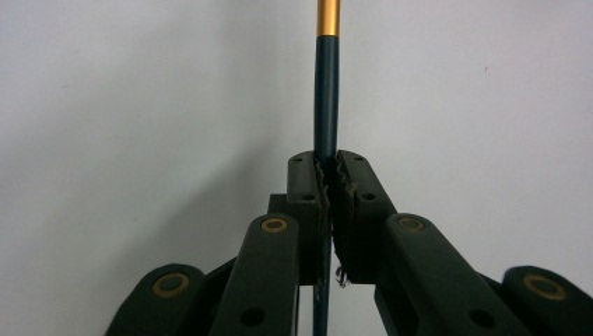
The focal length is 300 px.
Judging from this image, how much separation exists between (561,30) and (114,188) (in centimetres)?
23.5

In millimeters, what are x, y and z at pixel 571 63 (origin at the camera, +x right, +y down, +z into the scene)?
(146, -56, 161)

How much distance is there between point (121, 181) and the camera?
0.127m

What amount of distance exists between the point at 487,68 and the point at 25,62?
0.211 meters

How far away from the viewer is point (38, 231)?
0.122 m

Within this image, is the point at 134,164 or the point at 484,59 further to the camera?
the point at 484,59

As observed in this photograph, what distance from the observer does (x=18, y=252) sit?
0.121 m

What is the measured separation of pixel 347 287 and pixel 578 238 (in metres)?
0.126

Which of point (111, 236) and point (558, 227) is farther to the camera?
point (558, 227)

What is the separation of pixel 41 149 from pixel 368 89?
144 mm

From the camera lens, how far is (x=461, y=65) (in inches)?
5.96

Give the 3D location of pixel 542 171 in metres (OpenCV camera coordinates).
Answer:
(0.126, 0.002, 0.155)

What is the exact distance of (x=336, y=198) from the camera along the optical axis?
0.090 meters

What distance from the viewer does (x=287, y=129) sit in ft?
0.452

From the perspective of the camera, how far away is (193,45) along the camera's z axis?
0.440 feet

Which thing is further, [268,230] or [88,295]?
[88,295]

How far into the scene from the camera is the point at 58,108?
0.125 m
